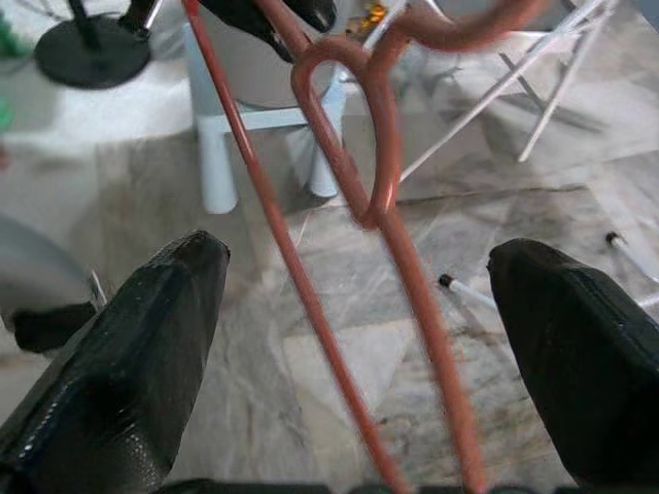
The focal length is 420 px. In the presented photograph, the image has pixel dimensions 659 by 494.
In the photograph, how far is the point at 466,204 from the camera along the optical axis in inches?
43.67

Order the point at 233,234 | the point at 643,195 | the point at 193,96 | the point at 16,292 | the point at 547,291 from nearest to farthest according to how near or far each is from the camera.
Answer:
the point at 547,291, the point at 16,292, the point at 193,96, the point at 233,234, the point at 643,195

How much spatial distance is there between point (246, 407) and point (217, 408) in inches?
2.15

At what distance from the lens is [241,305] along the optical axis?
906 mm

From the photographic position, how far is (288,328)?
0.89m

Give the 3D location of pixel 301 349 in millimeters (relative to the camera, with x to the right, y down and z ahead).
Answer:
(-59, 220, 877)

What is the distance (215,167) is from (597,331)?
0.89 metres

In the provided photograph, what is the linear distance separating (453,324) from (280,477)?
47.7 cm

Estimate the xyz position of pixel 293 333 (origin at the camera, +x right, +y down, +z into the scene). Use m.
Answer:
(-0.075, 0.191, 0.890)

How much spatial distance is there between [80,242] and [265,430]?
57.4 cm

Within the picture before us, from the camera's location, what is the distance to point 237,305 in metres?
0.91

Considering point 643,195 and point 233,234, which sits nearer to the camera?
point 233,234

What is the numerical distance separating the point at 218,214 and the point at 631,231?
109.9 cm

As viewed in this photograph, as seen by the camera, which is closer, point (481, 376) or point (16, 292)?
point (16, 292)

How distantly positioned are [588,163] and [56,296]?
1368 mm

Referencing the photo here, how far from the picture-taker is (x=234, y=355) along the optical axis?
2.804 ft

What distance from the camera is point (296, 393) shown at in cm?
83.4

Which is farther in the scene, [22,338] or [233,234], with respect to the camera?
[233,234]

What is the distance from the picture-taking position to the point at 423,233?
1.05 meters

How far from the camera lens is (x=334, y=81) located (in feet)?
2.75

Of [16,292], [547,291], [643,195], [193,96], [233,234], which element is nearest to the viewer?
[547,291]

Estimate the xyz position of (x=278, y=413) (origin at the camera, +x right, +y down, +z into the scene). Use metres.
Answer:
(-0.099, 0.329, 0.814)

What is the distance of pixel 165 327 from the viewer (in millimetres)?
65
